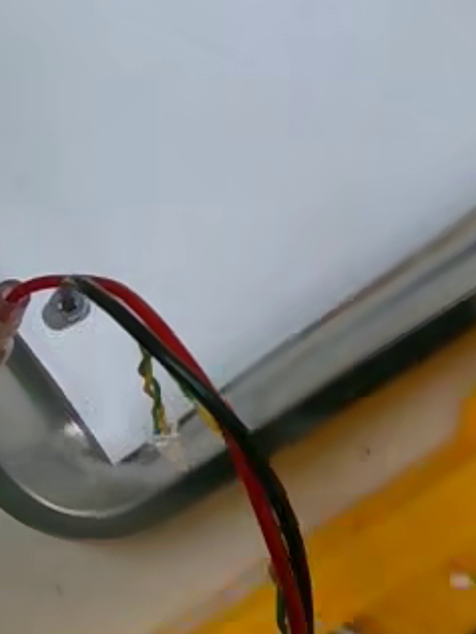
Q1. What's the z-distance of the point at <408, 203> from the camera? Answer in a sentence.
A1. The camera is 23 centimeters from the point at <408, 203>.

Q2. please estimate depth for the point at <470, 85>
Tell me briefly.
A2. About 22 centimeters from the camera.

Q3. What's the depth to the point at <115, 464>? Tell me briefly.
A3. Estimated at 25 centimeters.

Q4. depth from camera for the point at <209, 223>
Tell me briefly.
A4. Approximately 24 centimeters.

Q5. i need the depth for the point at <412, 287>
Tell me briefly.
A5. 22 centimeters from the camera.

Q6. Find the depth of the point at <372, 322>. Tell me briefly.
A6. Close to 22 centimeters.

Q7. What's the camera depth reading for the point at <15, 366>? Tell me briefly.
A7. About 25 centimeters from the camera.

